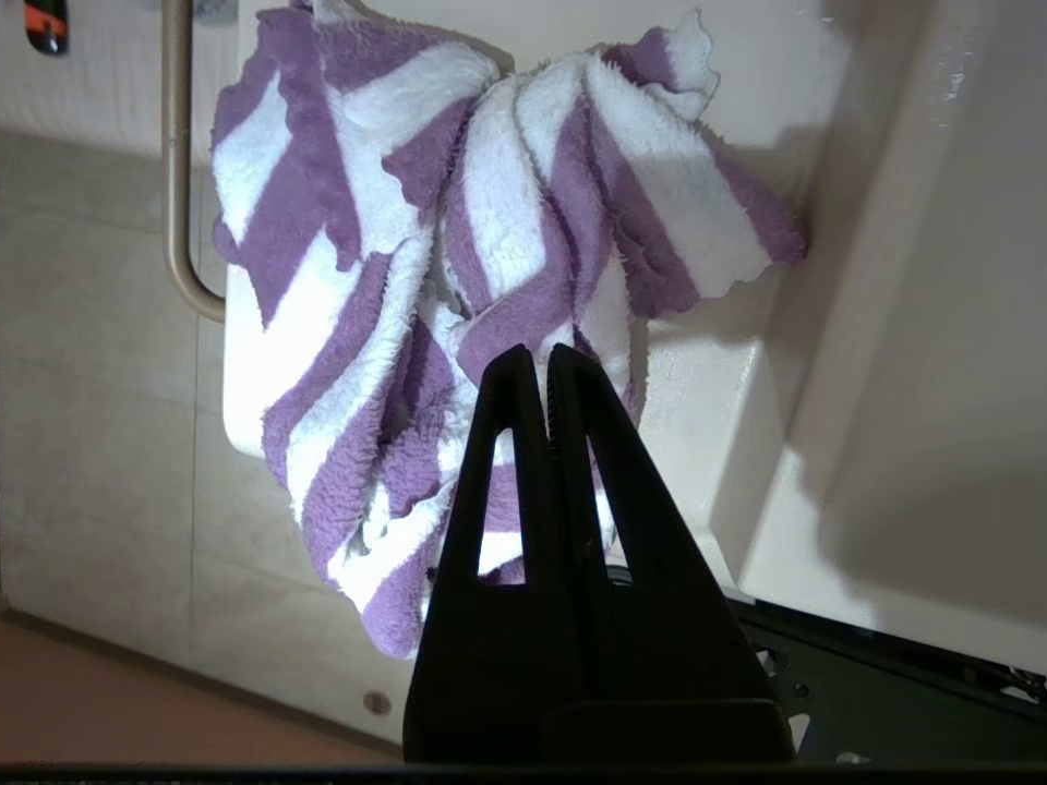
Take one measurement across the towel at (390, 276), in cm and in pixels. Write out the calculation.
Physical size ≈ 22.7 cm
Opposite edges: (230, 441), (619, 43)
Size in the image = √((619 − 230)² + (441 − 43)²) = 557 px
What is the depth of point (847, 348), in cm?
18.6
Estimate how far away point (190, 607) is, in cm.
152.5
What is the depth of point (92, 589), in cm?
159.6
